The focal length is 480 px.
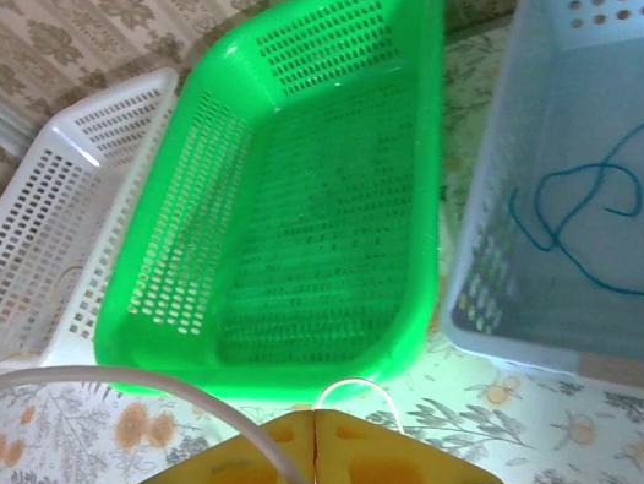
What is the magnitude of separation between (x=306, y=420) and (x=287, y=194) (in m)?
0.395

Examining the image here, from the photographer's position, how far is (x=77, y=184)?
2.108 ft

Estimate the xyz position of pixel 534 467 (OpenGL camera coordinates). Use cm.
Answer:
(11.6, -12.4, -26.0)

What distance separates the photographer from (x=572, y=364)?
20.1 cm

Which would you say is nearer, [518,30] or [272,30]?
[518,30]

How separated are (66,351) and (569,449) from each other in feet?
1.184

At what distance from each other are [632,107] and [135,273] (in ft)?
1.272

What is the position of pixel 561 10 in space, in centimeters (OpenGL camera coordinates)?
(17.8, 17.2, -36.0)

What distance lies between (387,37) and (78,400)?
474 millimetres

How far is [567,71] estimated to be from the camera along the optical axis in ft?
1.231

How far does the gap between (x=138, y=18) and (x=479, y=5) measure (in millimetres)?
378

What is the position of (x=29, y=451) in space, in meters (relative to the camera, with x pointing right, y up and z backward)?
(-0.304, -0.218, -0.478)

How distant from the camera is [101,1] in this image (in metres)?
0.543

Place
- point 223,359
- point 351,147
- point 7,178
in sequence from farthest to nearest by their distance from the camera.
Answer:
point 7,178 → point 351,147 → point 223,359

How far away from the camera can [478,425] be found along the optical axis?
285 mm

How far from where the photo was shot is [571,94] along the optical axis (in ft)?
1.192

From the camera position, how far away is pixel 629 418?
0.251m

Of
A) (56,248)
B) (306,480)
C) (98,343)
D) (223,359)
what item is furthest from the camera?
(56,248)

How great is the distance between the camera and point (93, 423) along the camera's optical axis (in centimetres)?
45.2

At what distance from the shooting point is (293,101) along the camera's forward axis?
0.530 meters

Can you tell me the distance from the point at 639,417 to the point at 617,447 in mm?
20

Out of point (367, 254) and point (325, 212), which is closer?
point (367, 254)

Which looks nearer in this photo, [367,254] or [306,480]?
[306,480]
